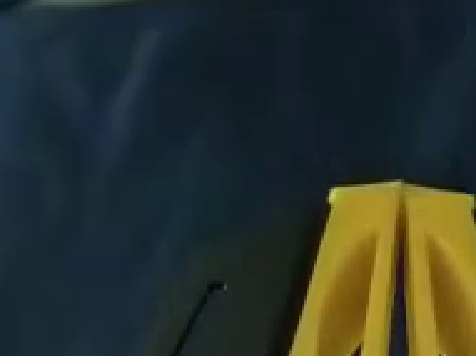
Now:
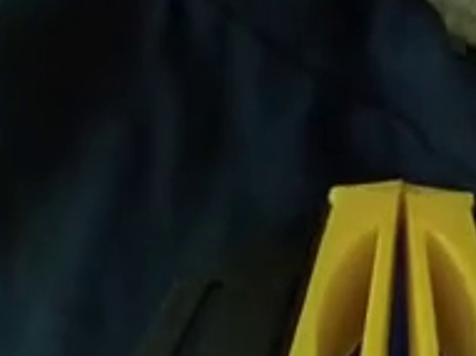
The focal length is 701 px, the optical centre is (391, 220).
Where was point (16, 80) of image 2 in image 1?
out of view
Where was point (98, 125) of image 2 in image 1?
out of view
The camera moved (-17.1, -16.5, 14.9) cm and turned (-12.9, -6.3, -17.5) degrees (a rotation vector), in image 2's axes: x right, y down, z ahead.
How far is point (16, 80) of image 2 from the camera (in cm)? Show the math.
Match in image 1: out of view, so can't triangulate
Estimated depth ≈ 21.5 cm
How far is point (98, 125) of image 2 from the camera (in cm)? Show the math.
Match in image 1: out of view, so can't triangulate
Estimated depth ≈ 19.8 cm
